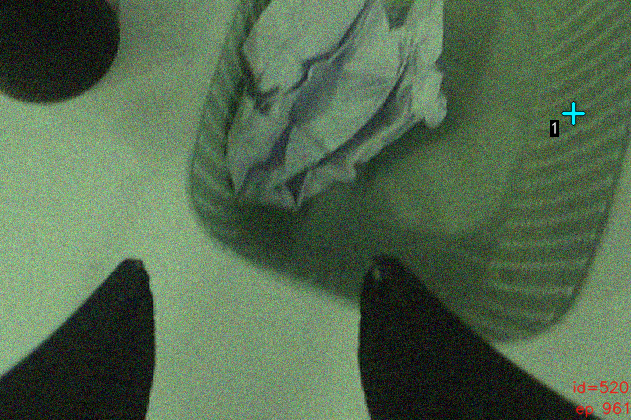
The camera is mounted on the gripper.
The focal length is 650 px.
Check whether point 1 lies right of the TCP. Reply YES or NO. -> YES
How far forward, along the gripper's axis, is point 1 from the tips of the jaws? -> 0.17 metres
